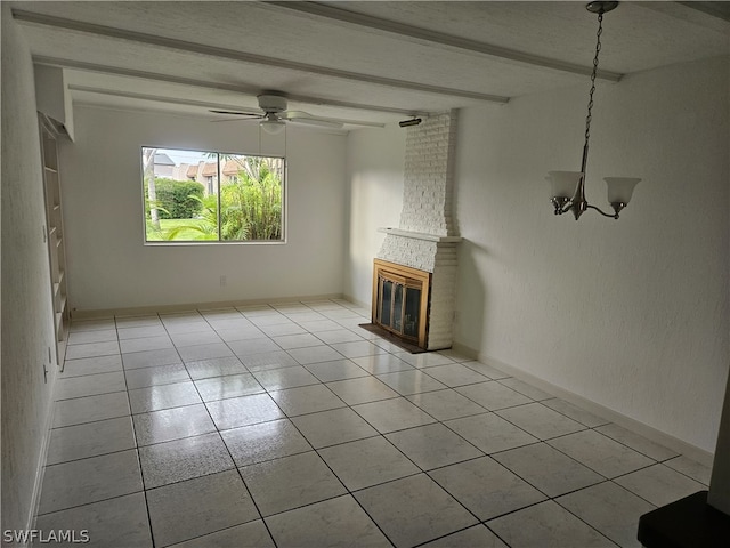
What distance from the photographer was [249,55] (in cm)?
307

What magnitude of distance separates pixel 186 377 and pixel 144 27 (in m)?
2.58

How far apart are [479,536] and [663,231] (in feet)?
7.06

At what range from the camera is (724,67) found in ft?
8.82

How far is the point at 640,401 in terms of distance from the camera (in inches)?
127

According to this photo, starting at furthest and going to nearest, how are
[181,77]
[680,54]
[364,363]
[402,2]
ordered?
1. [364,363]
2. [181,77]
3. [680,54]
4. [402,2]

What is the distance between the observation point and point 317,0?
2.19 meters

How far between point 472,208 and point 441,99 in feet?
3.41

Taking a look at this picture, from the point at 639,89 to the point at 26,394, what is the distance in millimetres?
3899

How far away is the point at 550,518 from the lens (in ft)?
7.70

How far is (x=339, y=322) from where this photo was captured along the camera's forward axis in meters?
5.88

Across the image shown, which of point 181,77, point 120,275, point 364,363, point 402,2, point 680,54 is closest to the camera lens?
point 402,2

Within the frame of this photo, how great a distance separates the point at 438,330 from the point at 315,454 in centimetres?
236

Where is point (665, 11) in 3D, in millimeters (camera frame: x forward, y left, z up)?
(2031, -1269, 1105)

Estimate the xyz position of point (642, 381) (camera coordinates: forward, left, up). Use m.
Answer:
(3.21, -1.85, -0.72)

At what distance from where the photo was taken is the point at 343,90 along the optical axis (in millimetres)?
4035

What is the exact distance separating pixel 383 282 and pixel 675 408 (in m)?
3.18

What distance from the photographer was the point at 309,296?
277 inches

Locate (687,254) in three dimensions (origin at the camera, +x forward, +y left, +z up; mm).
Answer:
(2898, -1941, 120)

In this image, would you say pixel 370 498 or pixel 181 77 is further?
pixel 181 77

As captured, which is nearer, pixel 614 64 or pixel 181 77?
pixel 614 64

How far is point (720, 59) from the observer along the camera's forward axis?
2.71 meters
